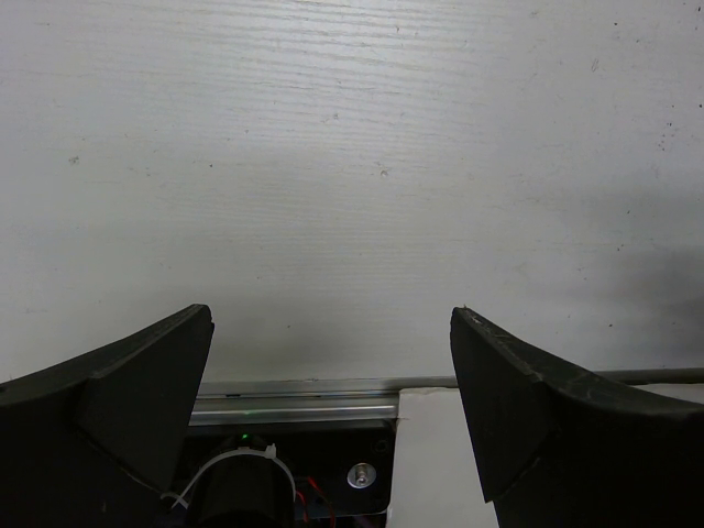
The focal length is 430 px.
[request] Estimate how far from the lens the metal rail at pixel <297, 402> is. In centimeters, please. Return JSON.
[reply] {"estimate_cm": 28.3}
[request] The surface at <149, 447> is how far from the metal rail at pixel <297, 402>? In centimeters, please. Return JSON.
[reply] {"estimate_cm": 18.6}
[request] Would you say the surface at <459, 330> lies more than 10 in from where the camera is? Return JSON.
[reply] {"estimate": false}
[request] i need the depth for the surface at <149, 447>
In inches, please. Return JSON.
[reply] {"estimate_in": 4.1}
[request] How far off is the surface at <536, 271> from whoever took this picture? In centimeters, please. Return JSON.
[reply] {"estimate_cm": 28.2}
